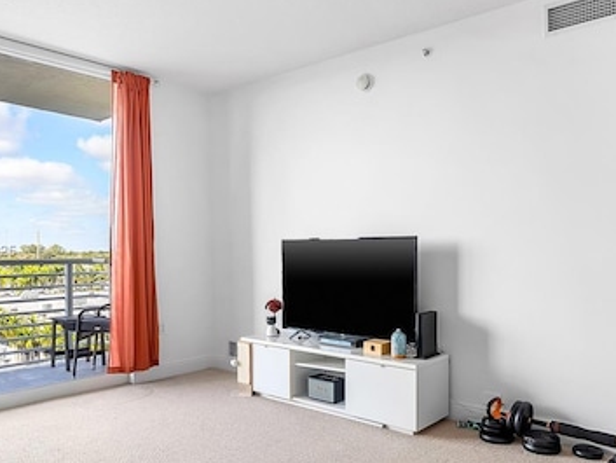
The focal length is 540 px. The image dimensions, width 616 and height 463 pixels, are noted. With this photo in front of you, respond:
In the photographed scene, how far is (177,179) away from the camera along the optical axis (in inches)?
201

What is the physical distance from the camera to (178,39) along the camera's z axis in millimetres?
3969

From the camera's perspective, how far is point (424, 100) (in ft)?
12.0

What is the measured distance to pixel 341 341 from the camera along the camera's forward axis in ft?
12.6

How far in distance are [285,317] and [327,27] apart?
6.99ft

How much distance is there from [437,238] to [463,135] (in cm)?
70

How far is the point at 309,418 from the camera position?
3543mm

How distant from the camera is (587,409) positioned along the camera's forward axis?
2.90m

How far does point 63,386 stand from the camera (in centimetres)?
429

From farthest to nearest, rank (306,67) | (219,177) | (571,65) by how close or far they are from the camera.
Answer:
(219,177) → (306,67) → (571,65)

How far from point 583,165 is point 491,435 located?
1626mm

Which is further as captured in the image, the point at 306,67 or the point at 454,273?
the point at 306,67

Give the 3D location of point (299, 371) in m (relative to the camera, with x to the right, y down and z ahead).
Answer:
(-0.06, 1.05, 3.99)

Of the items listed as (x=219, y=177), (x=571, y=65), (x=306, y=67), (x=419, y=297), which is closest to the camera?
(x=571, y=65)

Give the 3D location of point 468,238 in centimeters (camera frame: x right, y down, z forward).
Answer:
(105, 5, 342)

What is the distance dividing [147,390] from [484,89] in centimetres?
340

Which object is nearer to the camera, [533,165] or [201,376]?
[533,165]

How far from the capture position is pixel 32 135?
457cm

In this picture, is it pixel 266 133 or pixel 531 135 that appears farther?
pixel 266 133

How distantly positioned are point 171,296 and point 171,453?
2.17 metres

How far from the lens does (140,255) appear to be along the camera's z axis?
463cm

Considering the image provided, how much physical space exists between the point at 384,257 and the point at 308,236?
1004 mm

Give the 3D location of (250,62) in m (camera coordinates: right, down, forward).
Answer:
(-0.45, -1.35, 4.42)
